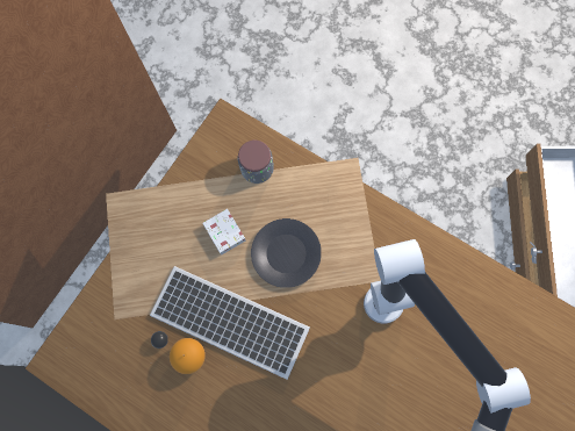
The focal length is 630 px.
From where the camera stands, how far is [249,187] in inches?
62.64

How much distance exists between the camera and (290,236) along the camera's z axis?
1552 millimetres

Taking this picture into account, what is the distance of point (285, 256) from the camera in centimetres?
154.0

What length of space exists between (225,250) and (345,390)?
1.414ft

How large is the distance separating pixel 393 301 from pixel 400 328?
213mm

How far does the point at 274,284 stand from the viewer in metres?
1.51

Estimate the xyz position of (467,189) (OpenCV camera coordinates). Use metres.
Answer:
(0.632, -0.089, 2.226)

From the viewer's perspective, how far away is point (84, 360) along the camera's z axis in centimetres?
149.5

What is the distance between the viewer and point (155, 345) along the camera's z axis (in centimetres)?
146.7

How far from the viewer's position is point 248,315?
1.49 m

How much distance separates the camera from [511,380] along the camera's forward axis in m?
1.18

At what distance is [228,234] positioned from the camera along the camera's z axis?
1.53m

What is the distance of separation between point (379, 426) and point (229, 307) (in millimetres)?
436

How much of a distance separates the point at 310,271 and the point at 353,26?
124.4 centimetres

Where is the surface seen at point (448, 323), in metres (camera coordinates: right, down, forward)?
(0.296, 0.198, 1.167)

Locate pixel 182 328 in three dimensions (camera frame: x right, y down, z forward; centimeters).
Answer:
(-24.6, 26.5, 149.3)

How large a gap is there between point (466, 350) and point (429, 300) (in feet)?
0.39
